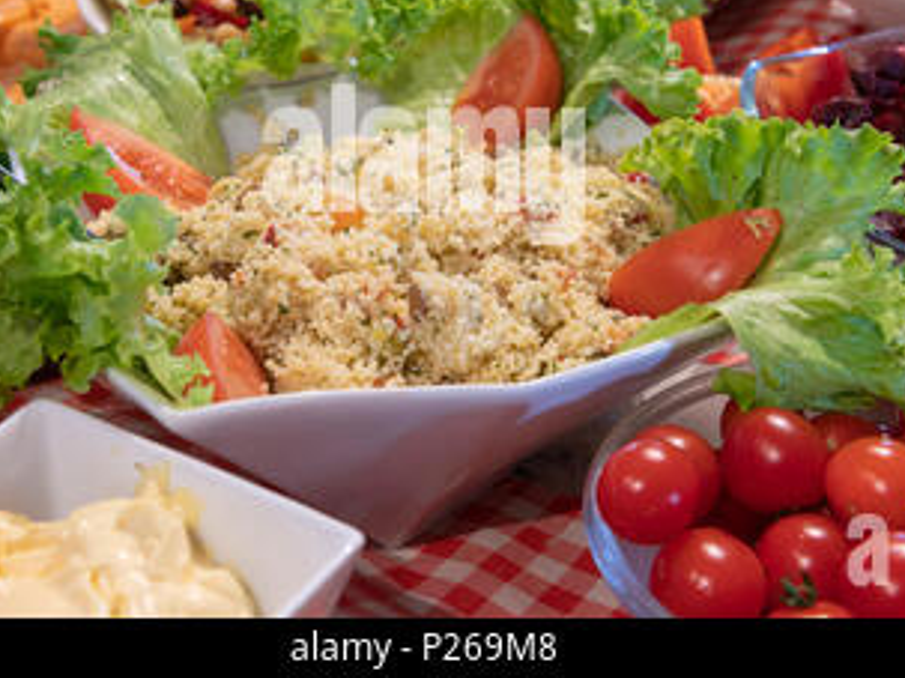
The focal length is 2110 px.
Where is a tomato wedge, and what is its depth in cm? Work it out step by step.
Position in the image: (694, 264)
Opposite edges: (610, 303), (781, 222)
Apparent span = √((781 − 610)² + (303 − 222)²) = 189 px
Actual span ≈ 6.3 cm
Distance = focal length × actual span ÷ apparent span = 2110 × 6.3 ÷ 189 = 70.3 cm
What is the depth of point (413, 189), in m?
0.734
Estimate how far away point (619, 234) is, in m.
0.735
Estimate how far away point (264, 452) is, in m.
0.663
